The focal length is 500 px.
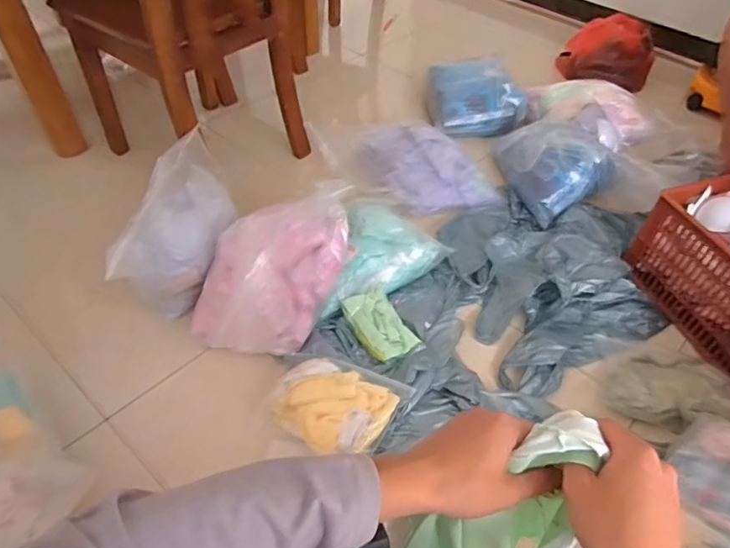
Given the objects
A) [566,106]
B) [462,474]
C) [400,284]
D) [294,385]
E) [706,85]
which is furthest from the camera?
[706,85]

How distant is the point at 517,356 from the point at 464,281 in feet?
0.786

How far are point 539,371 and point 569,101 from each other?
1.011 meters

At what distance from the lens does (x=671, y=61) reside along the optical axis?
1.982 meters

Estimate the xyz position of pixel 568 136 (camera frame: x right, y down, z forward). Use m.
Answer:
(0.595, -0.393, 1.479)

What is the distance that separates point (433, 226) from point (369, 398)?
64.9 centimetres

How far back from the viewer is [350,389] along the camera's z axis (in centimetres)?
98.7

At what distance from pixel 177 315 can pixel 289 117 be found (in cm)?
72.1

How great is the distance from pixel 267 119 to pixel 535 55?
4.578 feet

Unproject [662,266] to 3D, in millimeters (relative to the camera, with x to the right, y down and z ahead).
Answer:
(745, -16, 1227)

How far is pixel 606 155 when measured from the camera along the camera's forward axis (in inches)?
55.09

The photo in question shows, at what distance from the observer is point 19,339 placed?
3.718 ft

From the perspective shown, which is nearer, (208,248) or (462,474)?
(462,474)

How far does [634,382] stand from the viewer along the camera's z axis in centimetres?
101.4

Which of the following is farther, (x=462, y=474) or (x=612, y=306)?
(x=612, y=306)

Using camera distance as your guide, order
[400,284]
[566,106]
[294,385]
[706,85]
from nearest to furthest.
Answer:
[294,385]
[400,284]
[566,106]
[706,85]

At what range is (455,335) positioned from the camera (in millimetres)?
1123

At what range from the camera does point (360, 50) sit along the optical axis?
8.474ft

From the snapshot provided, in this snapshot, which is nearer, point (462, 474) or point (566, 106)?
point (462, 474)

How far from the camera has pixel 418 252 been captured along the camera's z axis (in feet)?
4.125

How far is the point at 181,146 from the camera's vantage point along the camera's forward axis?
1153mm

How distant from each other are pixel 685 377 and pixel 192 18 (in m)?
1.376

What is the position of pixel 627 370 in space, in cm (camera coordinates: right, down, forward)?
(57.9, 21.4, 105.7)
